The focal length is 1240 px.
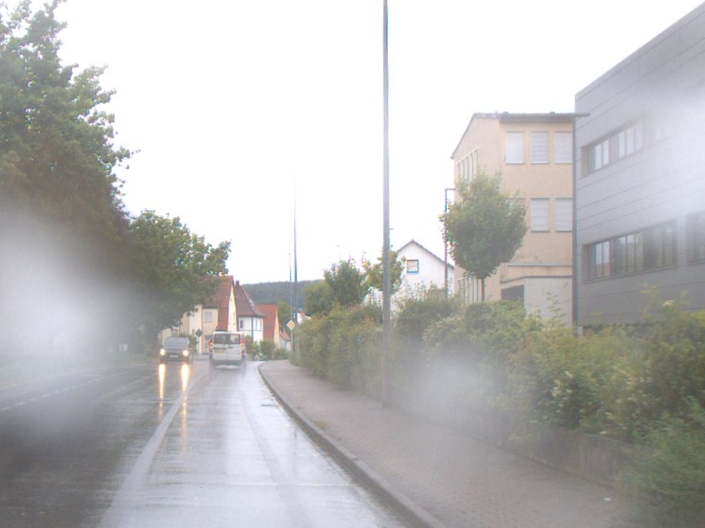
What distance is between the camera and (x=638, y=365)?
11426 mm

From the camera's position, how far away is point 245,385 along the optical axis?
62.0 metres

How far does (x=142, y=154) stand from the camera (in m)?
37.5

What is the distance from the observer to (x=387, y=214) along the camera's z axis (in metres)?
25.8

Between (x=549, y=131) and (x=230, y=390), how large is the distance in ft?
67.6

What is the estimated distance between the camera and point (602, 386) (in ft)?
41.9

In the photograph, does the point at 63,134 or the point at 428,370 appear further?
the point at 63,134

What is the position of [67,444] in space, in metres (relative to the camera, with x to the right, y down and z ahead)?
(-11.91, 7.19, 50.91)

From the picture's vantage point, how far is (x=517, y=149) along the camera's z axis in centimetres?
6497

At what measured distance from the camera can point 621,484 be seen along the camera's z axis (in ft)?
32.1

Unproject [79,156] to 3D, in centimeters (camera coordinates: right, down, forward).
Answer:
(-765, -290, 3449)

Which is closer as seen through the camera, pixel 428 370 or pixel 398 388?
pixel 428 370

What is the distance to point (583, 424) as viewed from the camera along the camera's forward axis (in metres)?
13.1

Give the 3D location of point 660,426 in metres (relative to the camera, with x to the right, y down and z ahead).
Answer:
(2.37, 1.21, 9.85)

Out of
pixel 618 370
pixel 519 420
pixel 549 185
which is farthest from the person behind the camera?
pixel 549 185

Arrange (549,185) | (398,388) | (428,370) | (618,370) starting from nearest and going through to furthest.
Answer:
(618,370), (428,370), (398,388), (549,185)

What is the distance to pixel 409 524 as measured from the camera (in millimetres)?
10544

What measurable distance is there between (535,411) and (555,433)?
1.03 m

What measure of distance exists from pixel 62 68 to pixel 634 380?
2757 centimetres

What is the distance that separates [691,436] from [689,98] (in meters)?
34.6

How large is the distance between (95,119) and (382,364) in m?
13.9

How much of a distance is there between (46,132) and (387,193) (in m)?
12.5
